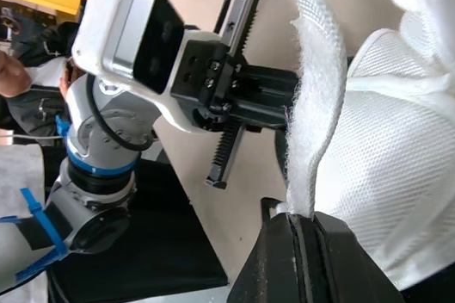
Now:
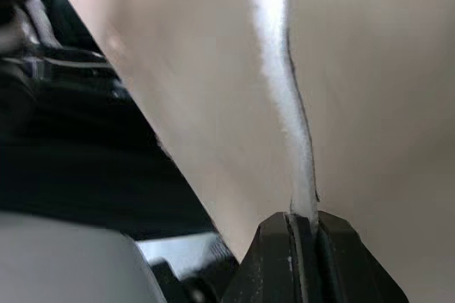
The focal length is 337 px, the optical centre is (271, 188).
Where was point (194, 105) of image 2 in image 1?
hidden
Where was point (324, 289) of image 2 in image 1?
on the gripper
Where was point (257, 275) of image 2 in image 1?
on the gripper
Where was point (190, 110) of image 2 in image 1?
hidden
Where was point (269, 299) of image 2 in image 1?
on the gripper
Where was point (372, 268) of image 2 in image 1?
on the gripper
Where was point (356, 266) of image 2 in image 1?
on the gripper
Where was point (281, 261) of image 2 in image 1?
on the gripper
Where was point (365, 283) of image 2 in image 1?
on the gripper
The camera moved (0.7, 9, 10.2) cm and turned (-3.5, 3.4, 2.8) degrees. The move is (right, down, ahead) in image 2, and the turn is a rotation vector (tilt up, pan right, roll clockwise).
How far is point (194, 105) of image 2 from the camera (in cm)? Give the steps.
Same point in image 1: hidden, so can't triangulate
Depth by eye ≈ 16.4 cm
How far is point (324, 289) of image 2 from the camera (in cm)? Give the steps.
Same point in image 1: it moves with the camera, so can't triangulate
Depth by eye ≈ 6.4 cm
